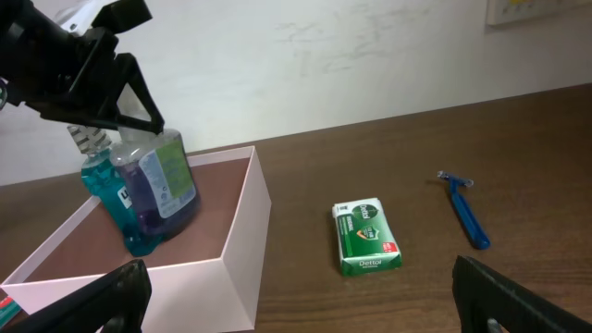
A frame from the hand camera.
Q1. How far ahead along the tool axis is the green Dettol soap bar at (368,248) from the TCP?
A: 0.159 m
B: 0.285 m
A1. A: 0.159 m

Q2. Before grasping the green Dettol soap bar at (368,248), should you move the gripper right?
A: Yes
B: No
A2. A: Yes

Q3. The bottle at (104,181) — left of the gripper or not?
A: No
B: Yes
A3. B: Yes

Q4. In which direction and by how much should the end effector translate sideways to align with the blue razor at (479,240)?
A: 0.183 m right
B: 0.183 m left
A4. A: 0.183 m right

Q5. Project the fingertip-to-bottle at (104,181) vector onto the approach axis: how long is it?
A: 0.216 m
B: 0.051 m
C: 0.105 m
A5. A: 0.216 m

